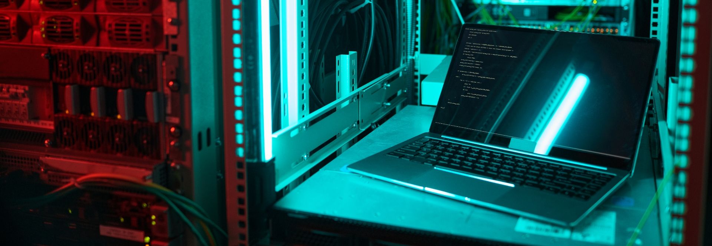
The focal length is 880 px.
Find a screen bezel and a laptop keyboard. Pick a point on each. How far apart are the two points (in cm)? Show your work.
Screen bezel: pixel (555, 149), depth: about 132.8 cm
Laptop keyboard: pixel (506, 167), depth: about 126.2 cm
Offset across the image: about 8.9 cm
Depth offset = 132.8 - 126.2 = 6.6 cm
Total distance = sqrt(offset across the image^2 + depth offset^2) = sqrt(8.9^2 + 6.6^2) = 11.1 cm
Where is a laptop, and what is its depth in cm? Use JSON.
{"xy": [530, 122], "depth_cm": 137.9}
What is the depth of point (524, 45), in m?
1.44
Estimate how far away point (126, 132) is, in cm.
121.5
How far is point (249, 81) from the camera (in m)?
1.15
